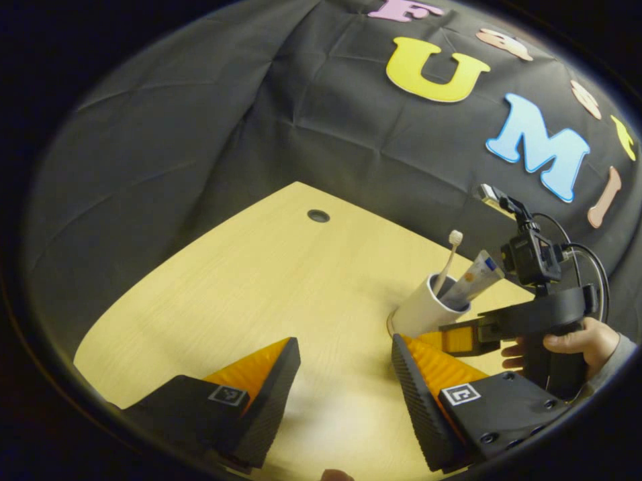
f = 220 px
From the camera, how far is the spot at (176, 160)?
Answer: 62.6 centimetres
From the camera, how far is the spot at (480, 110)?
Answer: 44.1 centimetres
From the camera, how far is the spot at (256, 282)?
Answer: 35.2 centimetres
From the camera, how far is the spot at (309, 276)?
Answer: 39.8 centimetres
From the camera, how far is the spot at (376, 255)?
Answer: 50.8 centimetres
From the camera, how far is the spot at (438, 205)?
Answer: 67.6 centimetres
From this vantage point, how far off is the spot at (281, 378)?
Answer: 9.6 centimetres
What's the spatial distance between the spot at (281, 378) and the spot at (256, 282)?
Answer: 27.0 centimetres
